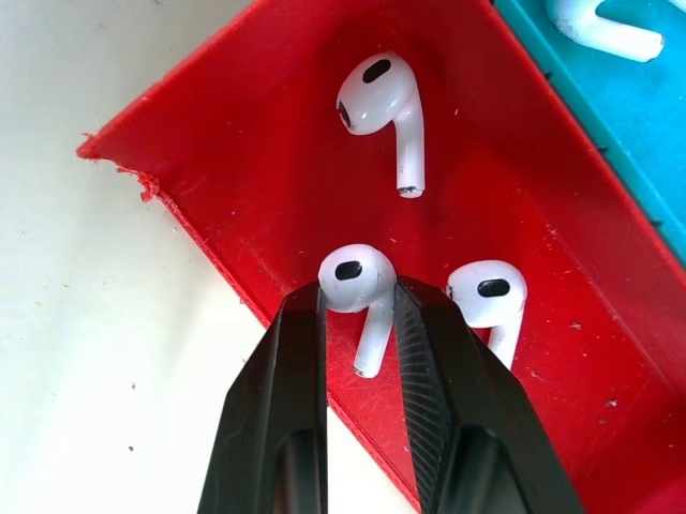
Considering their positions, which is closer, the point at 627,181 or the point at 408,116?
the point at 627,181

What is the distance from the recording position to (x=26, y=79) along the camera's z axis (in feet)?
0.382

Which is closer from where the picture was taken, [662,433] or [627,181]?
[627,181]

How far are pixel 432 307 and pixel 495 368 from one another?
16mm

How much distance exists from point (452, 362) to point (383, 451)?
0.063 m

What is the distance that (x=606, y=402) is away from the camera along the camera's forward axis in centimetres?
11.8

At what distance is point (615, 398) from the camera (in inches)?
4.66

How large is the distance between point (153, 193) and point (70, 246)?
0.033 m

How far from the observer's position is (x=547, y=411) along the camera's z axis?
0.387ft

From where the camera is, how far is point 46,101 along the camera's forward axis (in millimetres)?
117

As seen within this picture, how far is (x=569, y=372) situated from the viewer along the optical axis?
117 mm

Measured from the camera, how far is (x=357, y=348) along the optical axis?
0.379 feet

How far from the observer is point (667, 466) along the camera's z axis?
4.51 inches

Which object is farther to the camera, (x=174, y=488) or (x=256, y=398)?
(x=174, y=488)

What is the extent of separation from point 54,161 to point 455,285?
0.115m

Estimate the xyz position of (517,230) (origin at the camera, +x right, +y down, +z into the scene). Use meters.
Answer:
(0.048, -0.007, 0.114)

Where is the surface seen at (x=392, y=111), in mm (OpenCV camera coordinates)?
(13, -35, 101)

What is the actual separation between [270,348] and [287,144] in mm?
60

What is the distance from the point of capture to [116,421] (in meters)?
0.125

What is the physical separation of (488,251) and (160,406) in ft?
0.343

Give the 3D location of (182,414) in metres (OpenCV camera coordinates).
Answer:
(-0.046, 0.047, 0.125)
